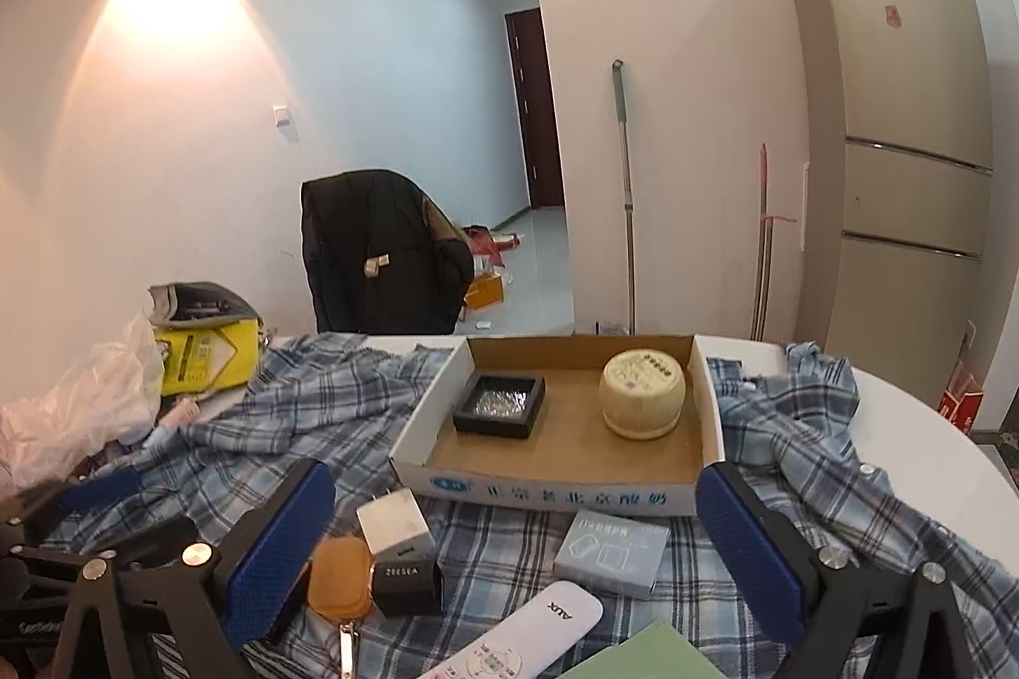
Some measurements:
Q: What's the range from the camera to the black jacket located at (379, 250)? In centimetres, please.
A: 148.8
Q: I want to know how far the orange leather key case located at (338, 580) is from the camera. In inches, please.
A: 9.4
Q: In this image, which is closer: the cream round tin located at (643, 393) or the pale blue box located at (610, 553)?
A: pale blue box
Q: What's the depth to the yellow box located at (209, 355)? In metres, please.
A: 0.549
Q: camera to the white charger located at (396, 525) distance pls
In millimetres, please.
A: 277
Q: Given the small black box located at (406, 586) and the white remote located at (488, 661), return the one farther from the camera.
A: small black box
